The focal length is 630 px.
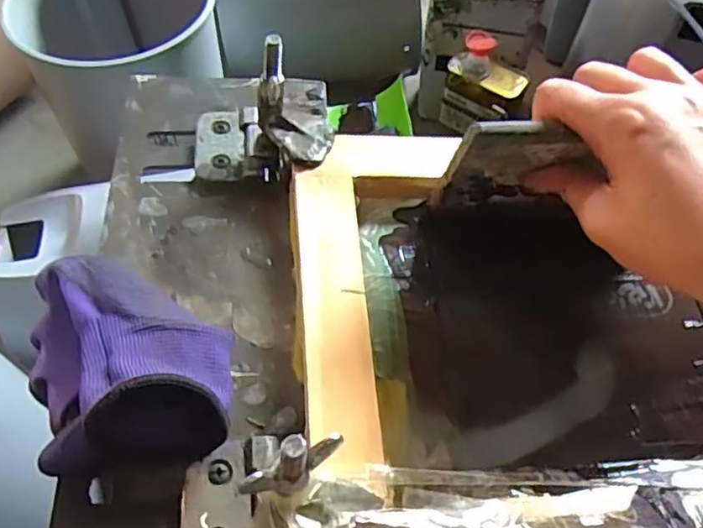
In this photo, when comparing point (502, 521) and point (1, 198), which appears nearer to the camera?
point (502, 521)

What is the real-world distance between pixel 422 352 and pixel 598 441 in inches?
4.40

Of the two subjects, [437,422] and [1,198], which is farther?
[1,198]

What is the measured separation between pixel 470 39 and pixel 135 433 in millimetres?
819

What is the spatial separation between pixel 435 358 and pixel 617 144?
0.148 meters

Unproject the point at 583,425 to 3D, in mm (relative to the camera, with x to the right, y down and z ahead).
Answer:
(133, 92, 361)

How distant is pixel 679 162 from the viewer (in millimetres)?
270

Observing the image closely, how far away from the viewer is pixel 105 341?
0.304m

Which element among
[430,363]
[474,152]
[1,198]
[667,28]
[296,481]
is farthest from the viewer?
[1,198]

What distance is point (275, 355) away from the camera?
341 millimetres

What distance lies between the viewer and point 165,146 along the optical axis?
418 mm

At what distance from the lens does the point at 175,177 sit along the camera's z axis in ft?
1.329

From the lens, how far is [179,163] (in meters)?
0.411

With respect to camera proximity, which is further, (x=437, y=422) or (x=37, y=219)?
(x=37, y=219)

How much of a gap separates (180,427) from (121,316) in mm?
69

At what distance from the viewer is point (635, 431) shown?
0.356 m

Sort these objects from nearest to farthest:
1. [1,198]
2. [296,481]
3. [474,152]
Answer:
[296,481], [474,152], [1,198]

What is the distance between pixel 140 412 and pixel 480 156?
0.204 m

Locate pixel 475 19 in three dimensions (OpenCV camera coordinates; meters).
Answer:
(0.195, -0.383, 0.988)

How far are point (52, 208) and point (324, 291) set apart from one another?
0.550 metres

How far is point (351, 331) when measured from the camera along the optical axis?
32.6cm

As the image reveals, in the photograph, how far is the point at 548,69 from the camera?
1.263 metres

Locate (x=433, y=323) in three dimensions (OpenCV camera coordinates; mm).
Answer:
(47, 34, 361)
